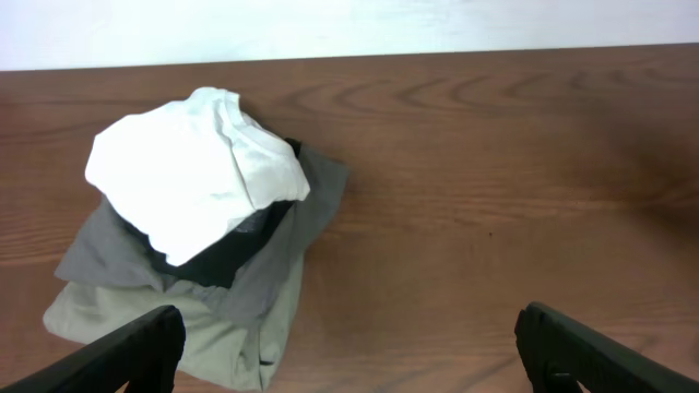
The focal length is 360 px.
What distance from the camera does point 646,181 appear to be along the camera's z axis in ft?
1.876

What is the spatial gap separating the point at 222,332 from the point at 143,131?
0.240m

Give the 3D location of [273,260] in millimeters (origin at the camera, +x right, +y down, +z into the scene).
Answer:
(-93, 74, 418)

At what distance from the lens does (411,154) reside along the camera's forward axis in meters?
0.575

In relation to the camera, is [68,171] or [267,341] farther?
[68,171]

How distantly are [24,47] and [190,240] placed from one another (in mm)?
512

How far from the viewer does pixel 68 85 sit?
0.607 meters

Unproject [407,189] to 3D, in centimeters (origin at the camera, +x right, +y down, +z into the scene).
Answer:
(8.6, -1.2, 54.7)

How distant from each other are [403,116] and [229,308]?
40.8 centimetres

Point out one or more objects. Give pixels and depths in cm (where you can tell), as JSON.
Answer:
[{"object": "olive garment", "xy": [224, 328], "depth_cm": 40.3}, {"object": "black garment", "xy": [218, 260], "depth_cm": 38.5}, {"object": "grey garment", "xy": [311, 202]}, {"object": "T-shirt", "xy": [186, 180], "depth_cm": 37.4}]

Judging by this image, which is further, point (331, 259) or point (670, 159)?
point (670, 159)

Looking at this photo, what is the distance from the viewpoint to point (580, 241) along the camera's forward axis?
52.1 cm

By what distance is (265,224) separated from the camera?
0.411 meters

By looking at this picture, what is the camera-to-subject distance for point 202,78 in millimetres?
626

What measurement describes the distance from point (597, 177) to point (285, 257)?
0.512m

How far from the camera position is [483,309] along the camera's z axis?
47.4 cm

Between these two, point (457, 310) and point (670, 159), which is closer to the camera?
point (457, 310)

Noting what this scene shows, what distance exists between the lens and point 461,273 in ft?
1.618
